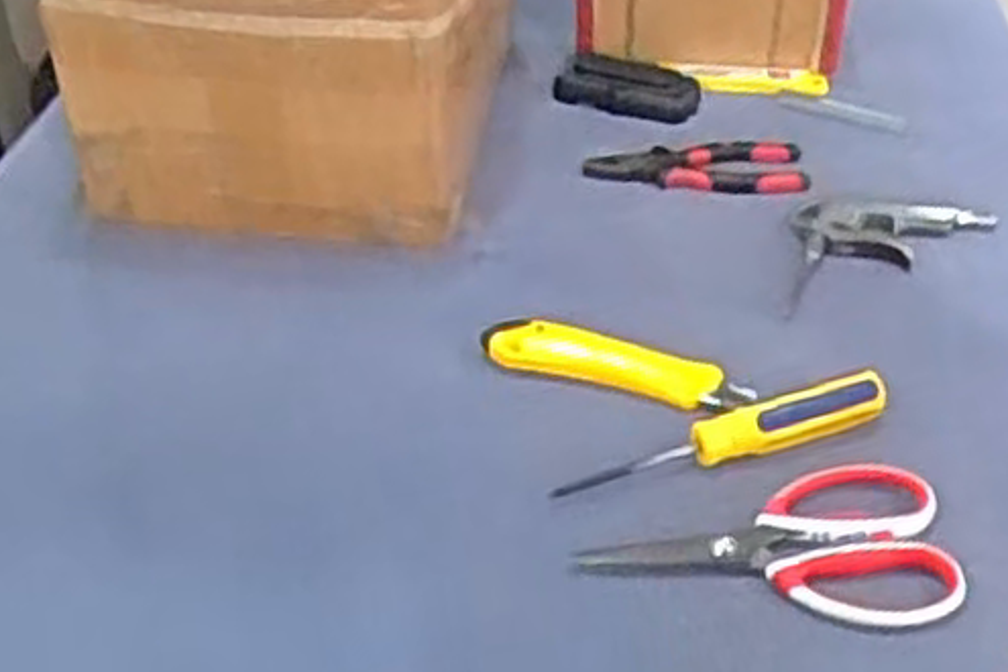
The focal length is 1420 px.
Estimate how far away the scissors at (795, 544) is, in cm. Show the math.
Edges: (571, 562), (962, 564)
True size across the view ≈ 19.7 cm
Size in the image = sqrt((962 - 571)^2 + (564 - 562)^2) = 391 px
Distance from the camera = focal length * true size / size in the image = 1420 * 19.7 / 391 = 71.5 cm
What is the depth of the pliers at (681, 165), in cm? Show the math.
Edges: (581, 168), (802, 168)
True size across the view ≈ 15.8 cm
Size in the image = 802 - 581 = 221 px
Distance from the camera = focal length * true size / size in the image = 1420 * 15.8 / 221 = 101.5 cm
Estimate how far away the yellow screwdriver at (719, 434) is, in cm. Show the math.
Edges: (551, 493), (888, 392)
True size across the view ≈ 19.1 cm
Size in the image = sqrt((888 - 551)^2 + (493 - 392)^2) = 352 px
Distance from the camera = focal length * true size / size in the image = 1420 * 19.1 / 352 = 77.1 cm
